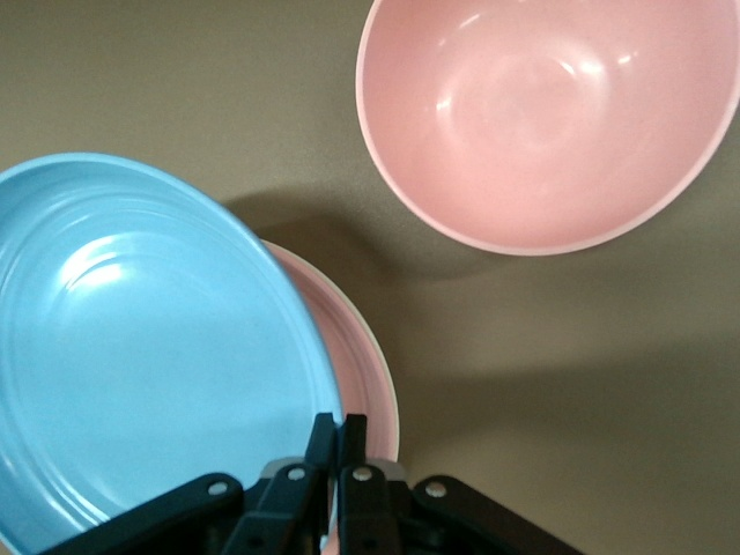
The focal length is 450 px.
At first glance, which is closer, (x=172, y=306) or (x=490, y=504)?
(x=490, y=504)

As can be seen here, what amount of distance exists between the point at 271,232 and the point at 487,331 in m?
0.13

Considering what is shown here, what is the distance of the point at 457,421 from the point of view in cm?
23.6

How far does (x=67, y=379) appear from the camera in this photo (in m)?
0.20

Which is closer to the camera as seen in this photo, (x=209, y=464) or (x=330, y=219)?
(x=209, y=464)

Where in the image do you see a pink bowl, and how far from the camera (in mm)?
[542,115], 205 mm

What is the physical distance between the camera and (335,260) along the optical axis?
0.24m

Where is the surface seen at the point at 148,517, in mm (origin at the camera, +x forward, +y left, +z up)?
(100, 50, -54)

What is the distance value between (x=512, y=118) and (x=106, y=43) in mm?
240

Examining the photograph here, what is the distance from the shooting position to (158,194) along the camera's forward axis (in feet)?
0.56

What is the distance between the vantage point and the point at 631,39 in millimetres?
184

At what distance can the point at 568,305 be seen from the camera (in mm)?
219

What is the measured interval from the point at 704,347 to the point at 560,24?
162 millimetres

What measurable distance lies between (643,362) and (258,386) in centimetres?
18.0

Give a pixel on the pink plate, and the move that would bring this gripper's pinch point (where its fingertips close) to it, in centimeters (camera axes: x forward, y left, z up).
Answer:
(364, 357), offset (6.2, -0.7, 2.0)

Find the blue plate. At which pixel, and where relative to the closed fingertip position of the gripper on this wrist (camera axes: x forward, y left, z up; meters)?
(139, 348), offset (0.029, 0.090, 0.030)

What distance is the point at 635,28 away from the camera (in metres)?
0.18

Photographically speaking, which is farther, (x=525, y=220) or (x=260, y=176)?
(x=260, y=176)

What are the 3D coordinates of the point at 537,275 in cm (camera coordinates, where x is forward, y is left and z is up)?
(22.1, -8.1, 0.2)

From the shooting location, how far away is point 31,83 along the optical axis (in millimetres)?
278
